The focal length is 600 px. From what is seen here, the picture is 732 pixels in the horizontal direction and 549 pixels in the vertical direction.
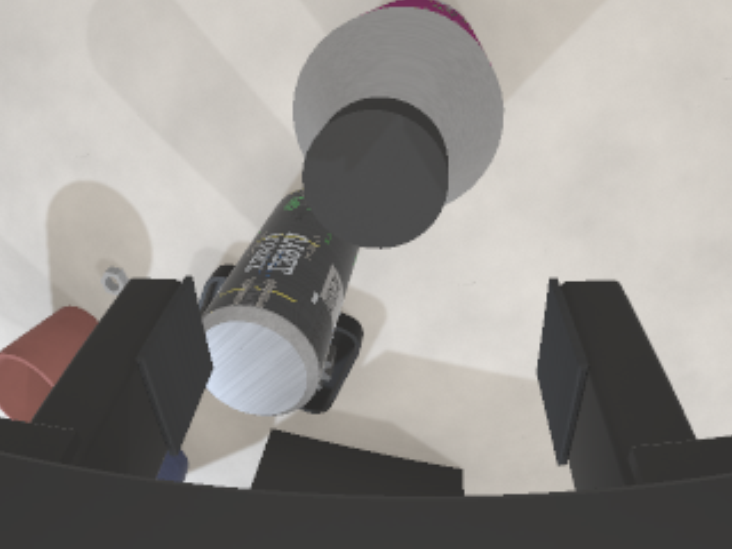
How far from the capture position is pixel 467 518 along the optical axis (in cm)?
4.7

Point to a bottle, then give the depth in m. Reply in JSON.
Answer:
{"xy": [385, 142], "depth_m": 0.116}

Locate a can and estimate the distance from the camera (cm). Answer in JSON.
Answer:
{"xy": [277, 312], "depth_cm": 21.8}

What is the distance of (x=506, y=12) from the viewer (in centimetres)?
27.3

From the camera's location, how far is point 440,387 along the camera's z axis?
0.386m

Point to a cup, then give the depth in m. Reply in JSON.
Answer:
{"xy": [42, 355], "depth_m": 0.336}

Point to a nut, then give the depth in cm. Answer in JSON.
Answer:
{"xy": [110, 284], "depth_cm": 37.7}

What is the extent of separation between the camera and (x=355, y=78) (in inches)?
5.52

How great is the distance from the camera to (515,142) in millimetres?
305

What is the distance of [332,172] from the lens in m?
0.120
